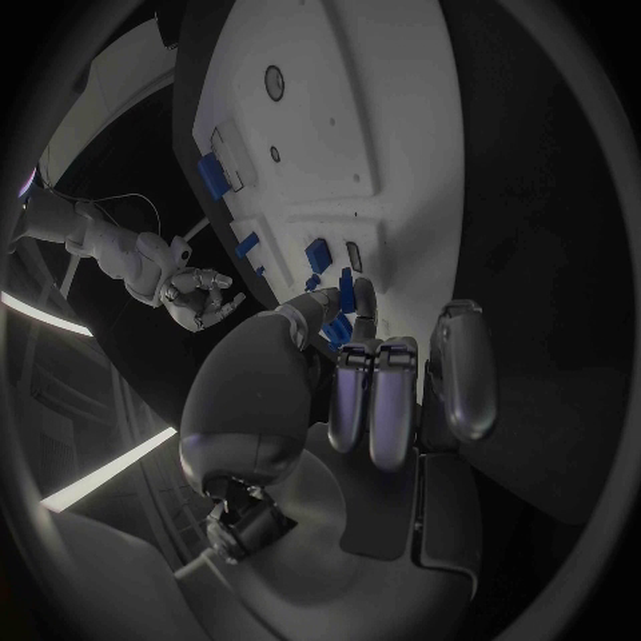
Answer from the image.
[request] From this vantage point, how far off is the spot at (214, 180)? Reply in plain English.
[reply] The distance between the lens and the spot at (214, 180) is 220 mm.
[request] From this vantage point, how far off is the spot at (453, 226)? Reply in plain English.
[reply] The distance between the lens and the spot at (453, 226) is 80 mm.
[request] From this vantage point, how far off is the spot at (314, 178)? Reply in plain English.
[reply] The distance between the lens and the spot at (314, 178) is 121 mm.
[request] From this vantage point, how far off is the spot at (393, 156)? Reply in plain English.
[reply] The distance between the lens and the spot at (393, 156) is 81 mm.
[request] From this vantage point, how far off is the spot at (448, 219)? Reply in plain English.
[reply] The distance between the lens and the spot at (448, 219) is 80 mm.
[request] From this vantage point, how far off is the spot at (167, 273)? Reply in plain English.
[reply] The distance between the lens and the spot at (167, 273) is 275 mm.
